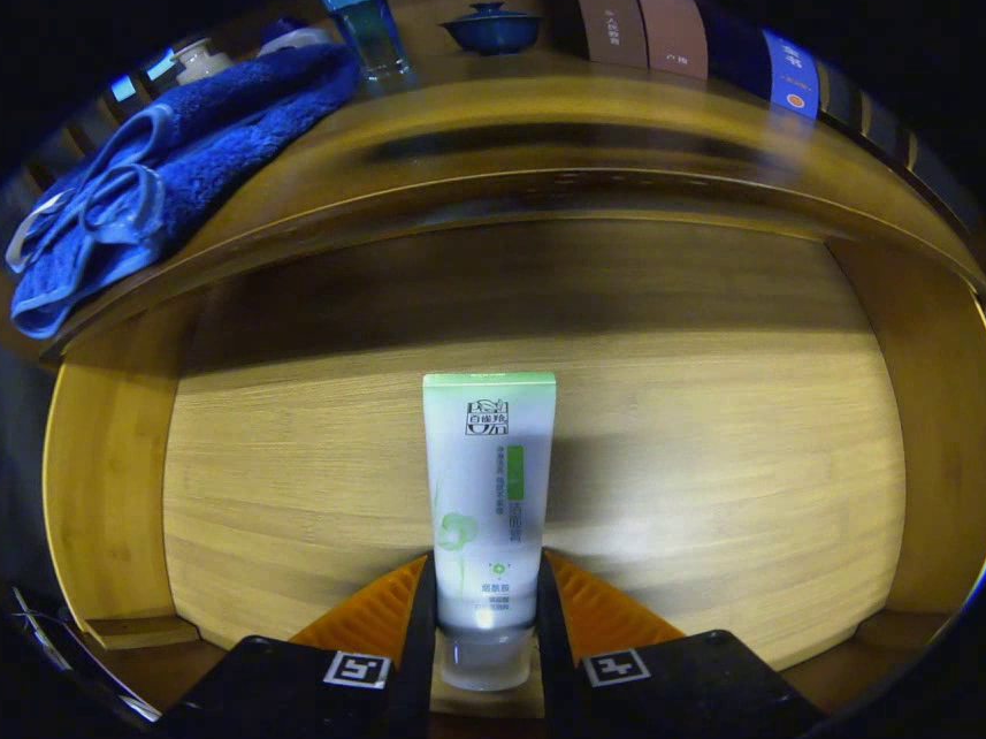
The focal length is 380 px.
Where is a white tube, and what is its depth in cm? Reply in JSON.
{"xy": [488, 409], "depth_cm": 10.2}
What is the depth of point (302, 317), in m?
0.21
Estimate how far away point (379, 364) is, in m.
0.19
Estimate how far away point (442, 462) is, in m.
0.10
